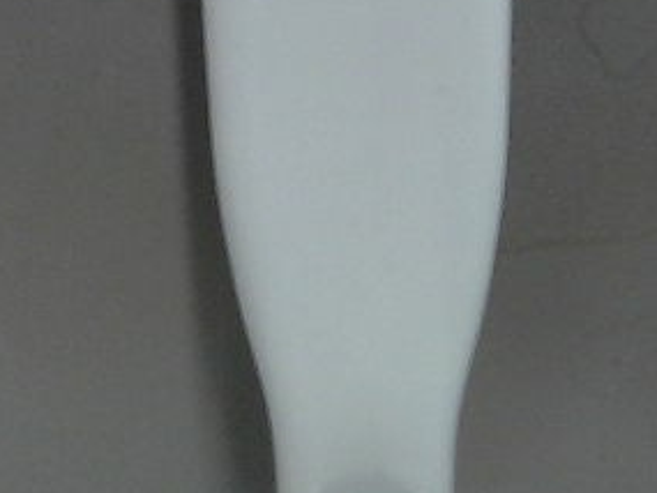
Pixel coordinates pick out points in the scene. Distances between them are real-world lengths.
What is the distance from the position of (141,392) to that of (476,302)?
0.093 m

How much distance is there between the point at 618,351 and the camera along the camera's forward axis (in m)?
0.213

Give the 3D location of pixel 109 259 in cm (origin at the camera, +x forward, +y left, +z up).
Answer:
(20.7, 4.3, -0.2)

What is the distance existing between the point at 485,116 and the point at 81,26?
0.296 ft

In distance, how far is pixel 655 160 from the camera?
20.3 cm

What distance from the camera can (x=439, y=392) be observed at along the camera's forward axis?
14.2 cm

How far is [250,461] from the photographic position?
0.218 meters

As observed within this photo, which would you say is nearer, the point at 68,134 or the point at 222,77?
the point at 222,77

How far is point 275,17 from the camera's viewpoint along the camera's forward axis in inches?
5.24

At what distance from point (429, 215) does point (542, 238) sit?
7.4 cm

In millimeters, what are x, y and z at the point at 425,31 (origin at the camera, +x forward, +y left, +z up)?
(135, -12, 27)

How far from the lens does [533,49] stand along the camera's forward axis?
7.77 inches

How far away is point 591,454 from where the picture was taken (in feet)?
0.717

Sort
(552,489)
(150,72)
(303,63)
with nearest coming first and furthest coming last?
(303,63) → (150,72) → (552,489)

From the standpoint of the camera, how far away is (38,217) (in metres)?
0.204

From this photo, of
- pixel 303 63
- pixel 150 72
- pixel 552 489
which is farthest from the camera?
pixel 552 489

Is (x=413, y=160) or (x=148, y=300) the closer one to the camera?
(x=413, y=160)

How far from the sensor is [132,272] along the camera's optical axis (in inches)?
8.17

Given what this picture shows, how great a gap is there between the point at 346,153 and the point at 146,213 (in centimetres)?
7.8

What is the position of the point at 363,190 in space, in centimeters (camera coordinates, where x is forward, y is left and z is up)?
(13.7, -0.4, 0.7)

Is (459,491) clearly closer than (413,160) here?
No

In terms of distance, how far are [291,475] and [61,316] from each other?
0.274 ft
